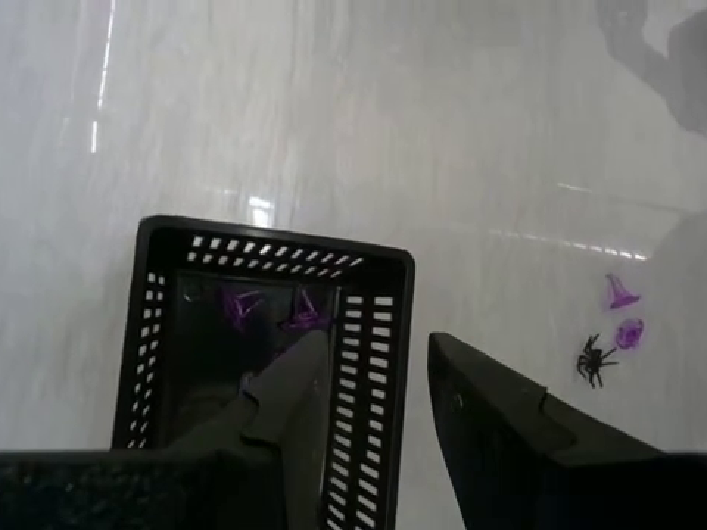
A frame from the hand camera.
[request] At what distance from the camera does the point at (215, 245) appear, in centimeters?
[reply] 19cm
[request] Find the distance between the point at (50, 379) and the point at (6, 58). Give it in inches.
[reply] 5in
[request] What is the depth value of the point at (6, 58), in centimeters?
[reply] 20cm
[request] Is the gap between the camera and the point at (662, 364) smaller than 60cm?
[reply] yes
